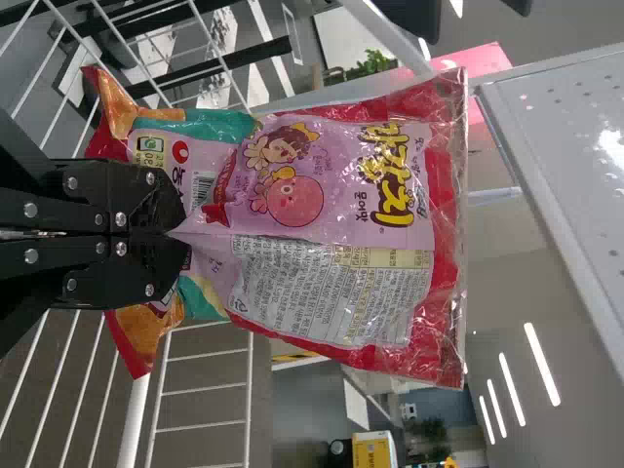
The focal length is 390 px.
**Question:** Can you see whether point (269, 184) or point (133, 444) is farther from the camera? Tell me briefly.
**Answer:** That's point (133, 444).

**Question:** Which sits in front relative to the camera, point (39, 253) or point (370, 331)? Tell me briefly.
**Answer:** It looks like point (39, 253) is nearer.

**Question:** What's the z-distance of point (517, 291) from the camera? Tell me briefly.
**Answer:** Depth: 1554 millimetres.

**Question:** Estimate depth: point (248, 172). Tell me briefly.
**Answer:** Point (248, 172) sits about 181 millimetres away.

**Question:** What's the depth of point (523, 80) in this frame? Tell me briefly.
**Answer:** It's roughly 381 millimetres from the lens.

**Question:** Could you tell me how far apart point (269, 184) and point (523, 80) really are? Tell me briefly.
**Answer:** Looks like 334 millimetres.

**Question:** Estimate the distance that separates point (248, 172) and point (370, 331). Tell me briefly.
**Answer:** approx 96 millimetres

